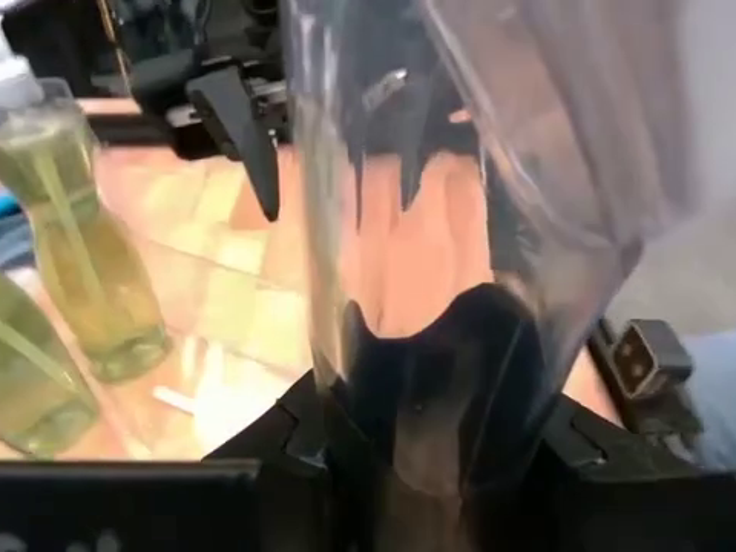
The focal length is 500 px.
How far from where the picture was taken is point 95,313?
33.9cm

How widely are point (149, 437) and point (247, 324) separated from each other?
0.130m

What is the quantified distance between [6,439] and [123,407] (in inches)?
3.04

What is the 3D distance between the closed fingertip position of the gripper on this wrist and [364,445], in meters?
0.040

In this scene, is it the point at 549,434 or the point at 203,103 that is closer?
the point at 549,434

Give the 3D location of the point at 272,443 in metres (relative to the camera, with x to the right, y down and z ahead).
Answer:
(-0.012, 0.021, 0.062)

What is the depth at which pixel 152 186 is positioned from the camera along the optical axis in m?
0.639

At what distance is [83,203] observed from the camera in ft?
1.015

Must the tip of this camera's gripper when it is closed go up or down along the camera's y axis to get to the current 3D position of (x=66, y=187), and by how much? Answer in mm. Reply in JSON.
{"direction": "up", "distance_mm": 74}

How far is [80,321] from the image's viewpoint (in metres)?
0.334

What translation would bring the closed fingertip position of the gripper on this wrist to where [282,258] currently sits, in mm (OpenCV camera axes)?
(-97, -39, 417)

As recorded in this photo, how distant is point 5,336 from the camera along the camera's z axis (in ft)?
0.955

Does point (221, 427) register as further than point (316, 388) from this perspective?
Yes

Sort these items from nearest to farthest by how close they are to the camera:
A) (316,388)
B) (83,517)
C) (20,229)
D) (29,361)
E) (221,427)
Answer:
1. (83,517)
2. (316,388)
3. (29,361)
4. (221,427)
5. (20,229)

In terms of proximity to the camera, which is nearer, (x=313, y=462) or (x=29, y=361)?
(x=313, y=462)

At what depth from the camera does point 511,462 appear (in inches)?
2.68

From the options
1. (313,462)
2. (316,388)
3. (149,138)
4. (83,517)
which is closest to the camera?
(83,517)

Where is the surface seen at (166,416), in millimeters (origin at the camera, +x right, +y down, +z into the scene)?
(-153, 106, 369)

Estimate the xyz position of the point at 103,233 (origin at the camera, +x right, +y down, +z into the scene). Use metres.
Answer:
(-0.179, -0.029, 0.329)

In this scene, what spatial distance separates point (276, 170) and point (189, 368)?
211 millimetres

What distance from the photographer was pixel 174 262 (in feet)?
1.694

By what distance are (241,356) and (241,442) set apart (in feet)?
1.213

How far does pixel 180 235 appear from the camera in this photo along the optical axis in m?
0.554

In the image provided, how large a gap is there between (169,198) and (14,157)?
0.349 metres

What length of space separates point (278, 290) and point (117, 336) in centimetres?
16.1

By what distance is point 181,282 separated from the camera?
49.0 cm

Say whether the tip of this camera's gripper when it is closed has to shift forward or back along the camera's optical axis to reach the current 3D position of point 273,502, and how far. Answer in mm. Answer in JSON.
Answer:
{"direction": "back", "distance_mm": 74}
